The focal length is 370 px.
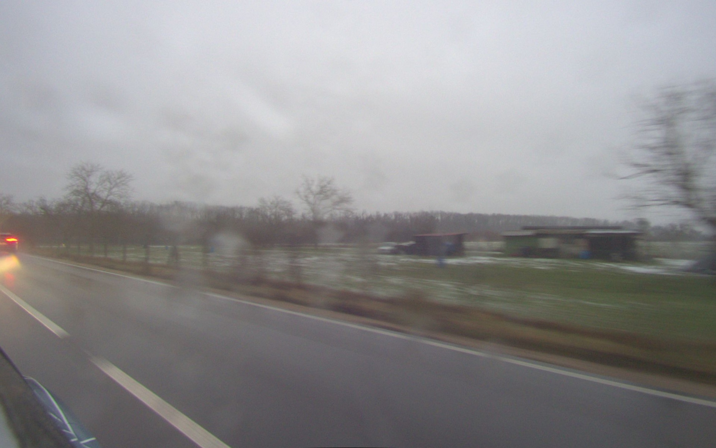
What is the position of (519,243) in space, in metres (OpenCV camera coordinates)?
(16.24, 1.97, 36.25)

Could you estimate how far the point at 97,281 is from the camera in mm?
12184

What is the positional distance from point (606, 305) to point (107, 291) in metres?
15.0

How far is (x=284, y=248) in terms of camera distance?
14.0m

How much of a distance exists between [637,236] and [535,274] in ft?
46.4

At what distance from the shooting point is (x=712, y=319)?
9.90 m

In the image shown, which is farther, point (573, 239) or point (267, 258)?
point (573, 239)

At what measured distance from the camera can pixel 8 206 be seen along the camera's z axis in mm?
73362

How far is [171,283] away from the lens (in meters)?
12.7

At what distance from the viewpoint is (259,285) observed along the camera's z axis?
588 inches

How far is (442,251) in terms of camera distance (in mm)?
36899

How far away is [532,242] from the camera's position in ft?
116

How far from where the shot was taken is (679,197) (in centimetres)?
1851

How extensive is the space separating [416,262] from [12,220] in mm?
85438

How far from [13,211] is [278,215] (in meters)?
56.0

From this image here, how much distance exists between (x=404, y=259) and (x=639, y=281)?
66.2ft

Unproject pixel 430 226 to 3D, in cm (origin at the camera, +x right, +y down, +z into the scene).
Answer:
(913, 39, 4347)

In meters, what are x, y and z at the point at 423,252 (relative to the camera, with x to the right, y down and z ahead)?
(7.38, 3.01, 38.48)

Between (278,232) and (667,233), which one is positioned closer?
(667,233)

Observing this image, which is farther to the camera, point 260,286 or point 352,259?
point 352,259

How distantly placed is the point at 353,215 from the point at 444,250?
22674mm

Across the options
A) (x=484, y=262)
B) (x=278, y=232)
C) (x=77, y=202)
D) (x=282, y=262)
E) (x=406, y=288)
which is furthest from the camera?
(x=278, y=232)

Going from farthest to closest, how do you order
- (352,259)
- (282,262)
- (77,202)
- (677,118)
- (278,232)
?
(278,232)
(77,202)
(352,259)
(677,118)
(282,262)
